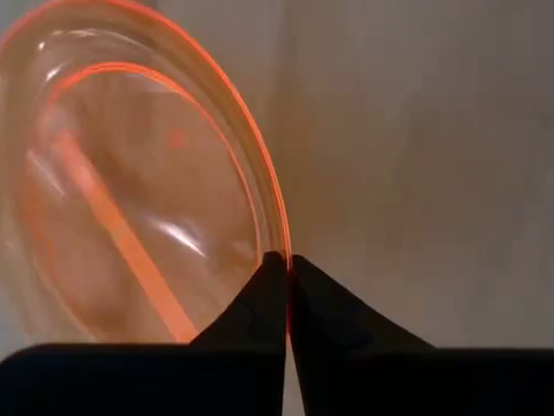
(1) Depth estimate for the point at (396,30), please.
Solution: Roughly 11.6 centimeters.
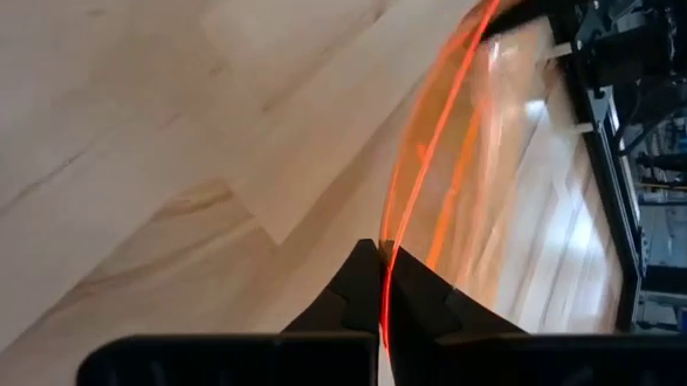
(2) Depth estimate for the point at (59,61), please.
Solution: Roughly 11.6 centimeters.
